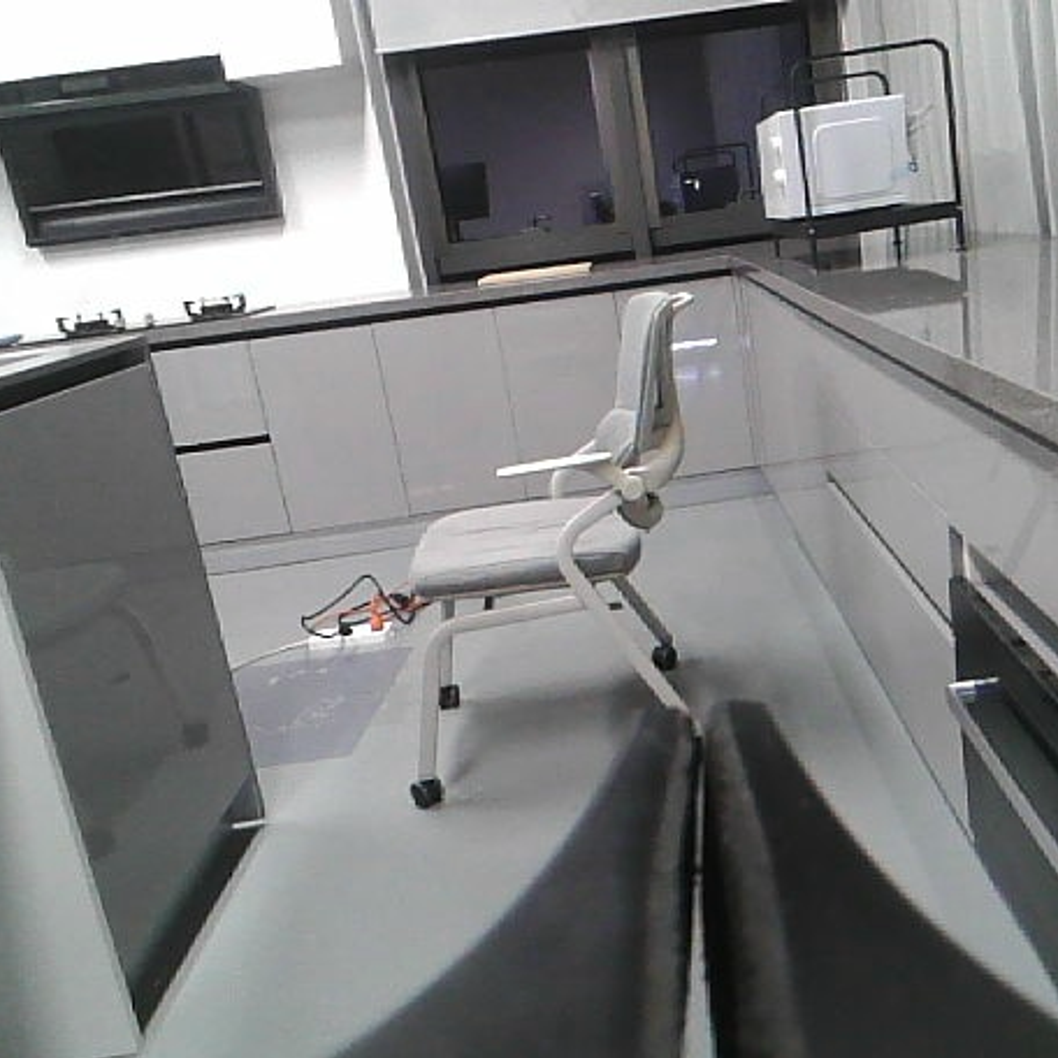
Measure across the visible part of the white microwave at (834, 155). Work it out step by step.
Physical span ≈ 24.2 cm
Edges: (827, 105), (842, 211)
Span in pixels = √((842 − 827)² + (211 − 105)²) = 107 px
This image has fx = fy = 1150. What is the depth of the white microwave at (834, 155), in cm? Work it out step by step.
Distance from the camera = focal length × physical span / span in pixels = 1150 × 24.2 / 107 = 260.1 cm
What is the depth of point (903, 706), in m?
1.945
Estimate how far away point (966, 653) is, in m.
1.394
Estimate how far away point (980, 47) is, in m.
3.062
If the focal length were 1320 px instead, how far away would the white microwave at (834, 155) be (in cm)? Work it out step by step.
Distance from the camera = focal length × physical span / span in pixels = 1320 × 24.2 / 107 = 298.5 cm
